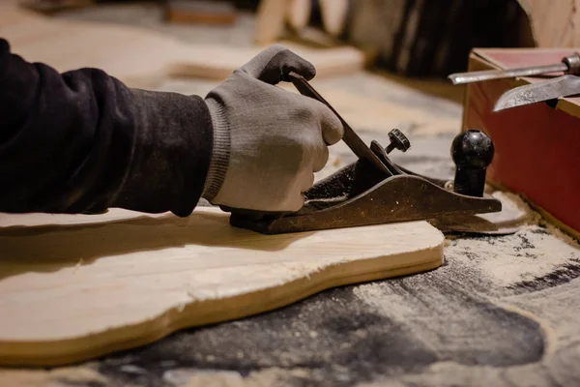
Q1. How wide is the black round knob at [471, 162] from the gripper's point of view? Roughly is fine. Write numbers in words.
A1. thirty-four millimetres

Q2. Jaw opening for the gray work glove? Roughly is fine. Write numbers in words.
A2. one hundred two millimetres

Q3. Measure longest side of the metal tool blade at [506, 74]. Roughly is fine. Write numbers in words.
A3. one hundred nineteen millimetres

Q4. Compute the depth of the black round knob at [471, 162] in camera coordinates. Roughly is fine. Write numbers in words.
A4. eight hundred seventy-two millimetres

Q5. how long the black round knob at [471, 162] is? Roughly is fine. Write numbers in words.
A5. sixty-one millimetres

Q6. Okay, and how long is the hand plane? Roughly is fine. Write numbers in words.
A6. two hundred twenty-nine millimetres

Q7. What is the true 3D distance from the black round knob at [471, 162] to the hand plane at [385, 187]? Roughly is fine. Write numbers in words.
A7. ninety-nine millimetres

